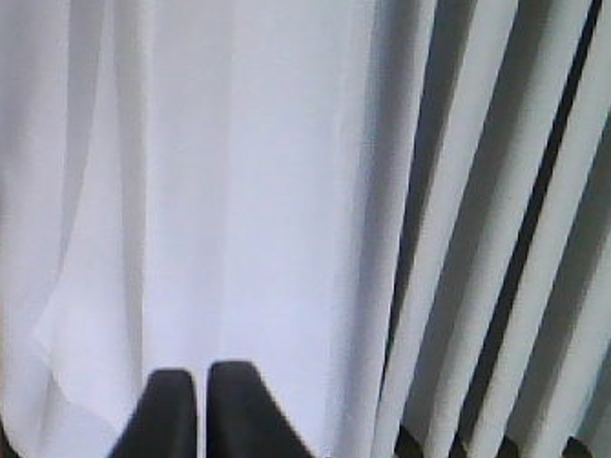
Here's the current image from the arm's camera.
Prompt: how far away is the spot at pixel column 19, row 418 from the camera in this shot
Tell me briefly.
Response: Close to 1031 mm.

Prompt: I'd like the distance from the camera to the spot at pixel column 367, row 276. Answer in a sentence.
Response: The camera is 1189 mm from the spot at pixel column 367, row 276.

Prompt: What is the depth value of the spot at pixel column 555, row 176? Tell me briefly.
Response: Close to 1134 mm.

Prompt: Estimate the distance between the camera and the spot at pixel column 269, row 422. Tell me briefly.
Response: 101 mm from the camera.

